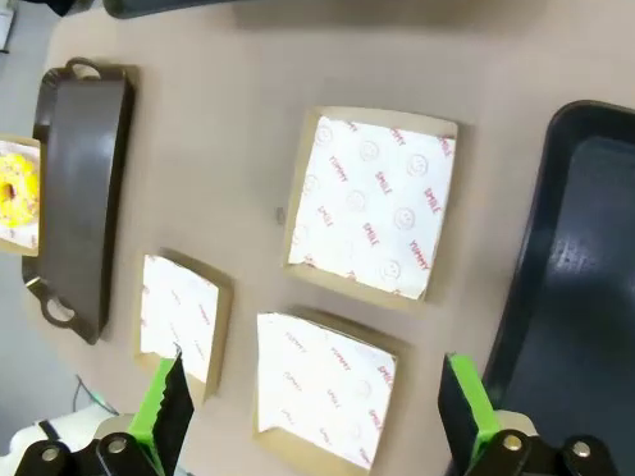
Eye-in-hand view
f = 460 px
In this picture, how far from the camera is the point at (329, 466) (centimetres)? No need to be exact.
Roughly 42 cm.
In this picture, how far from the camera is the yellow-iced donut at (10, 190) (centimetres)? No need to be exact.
Roughly 48 cm.
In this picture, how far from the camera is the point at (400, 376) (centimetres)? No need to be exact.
Roughly 38 cm.
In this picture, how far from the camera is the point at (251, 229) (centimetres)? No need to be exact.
Roughly 46 cm.
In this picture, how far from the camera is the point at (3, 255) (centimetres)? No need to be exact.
Roughly 282 cm.
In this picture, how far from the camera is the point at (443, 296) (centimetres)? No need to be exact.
Roughly 36 cm.
